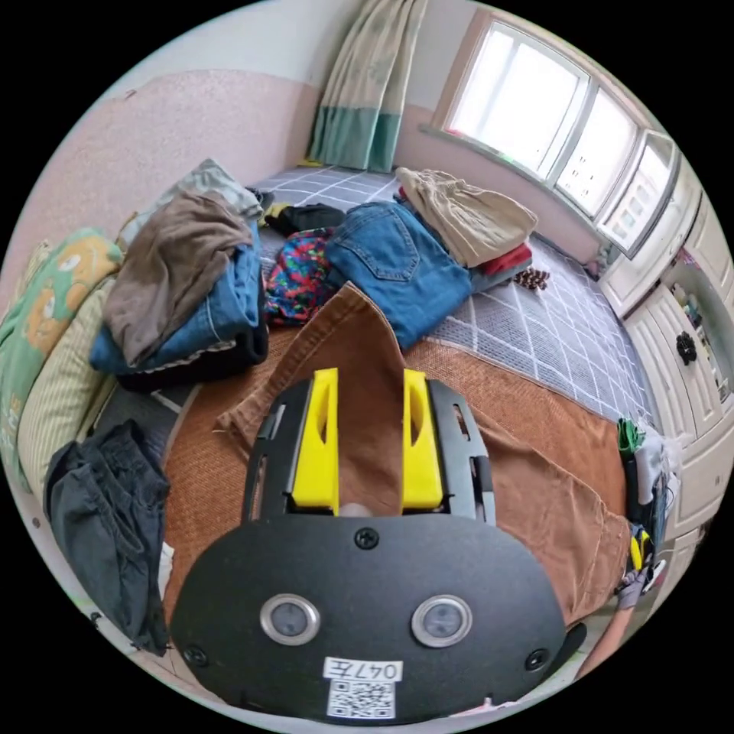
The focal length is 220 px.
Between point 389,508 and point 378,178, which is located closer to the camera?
point 389,508

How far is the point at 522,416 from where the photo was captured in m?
0.51

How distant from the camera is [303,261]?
1.864 feet

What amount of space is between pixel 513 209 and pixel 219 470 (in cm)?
117.1

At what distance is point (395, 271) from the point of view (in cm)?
47.2

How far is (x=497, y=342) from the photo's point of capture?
0.62 metres

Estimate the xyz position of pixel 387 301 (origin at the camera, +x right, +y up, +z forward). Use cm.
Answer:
(4.0, 15.1, 44.9)

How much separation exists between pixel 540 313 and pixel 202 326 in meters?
1.28

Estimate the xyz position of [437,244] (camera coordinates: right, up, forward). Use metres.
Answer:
(0.193, 0.357, 0.525)

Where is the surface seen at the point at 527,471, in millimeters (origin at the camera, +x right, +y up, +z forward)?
(408, -255, 431)

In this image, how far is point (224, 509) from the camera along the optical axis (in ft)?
0.87

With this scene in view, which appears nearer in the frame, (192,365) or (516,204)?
(192,365)

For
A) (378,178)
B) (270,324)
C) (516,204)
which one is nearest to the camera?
(270,324)

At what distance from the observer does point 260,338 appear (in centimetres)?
36.8

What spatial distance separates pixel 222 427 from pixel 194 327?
18.3cm

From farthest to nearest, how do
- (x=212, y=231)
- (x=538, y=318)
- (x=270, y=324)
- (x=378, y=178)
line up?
(x=378, y=178) > (x=538, y=318) > (x=270, y=324) > (x=212, y=231)

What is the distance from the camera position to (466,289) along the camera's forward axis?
21.94 inches

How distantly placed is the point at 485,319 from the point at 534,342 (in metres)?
0.27

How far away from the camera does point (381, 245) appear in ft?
1.51

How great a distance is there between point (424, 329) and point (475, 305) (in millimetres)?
352

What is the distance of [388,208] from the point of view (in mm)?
488

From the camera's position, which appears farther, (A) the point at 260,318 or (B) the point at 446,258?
(B) the point at 446,258

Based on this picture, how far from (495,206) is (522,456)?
879mm
